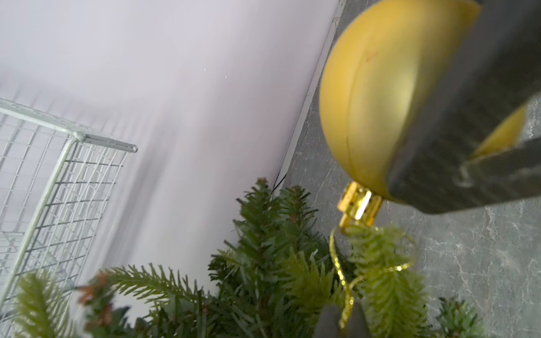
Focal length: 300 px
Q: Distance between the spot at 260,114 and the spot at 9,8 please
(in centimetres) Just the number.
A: 28.9
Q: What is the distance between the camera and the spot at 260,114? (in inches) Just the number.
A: 19.9
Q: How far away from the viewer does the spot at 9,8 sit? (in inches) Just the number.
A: 12.3
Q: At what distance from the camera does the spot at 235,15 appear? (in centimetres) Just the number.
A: 43.5
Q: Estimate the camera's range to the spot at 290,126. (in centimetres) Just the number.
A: 52.9
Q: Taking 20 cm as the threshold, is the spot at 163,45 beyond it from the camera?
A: yes
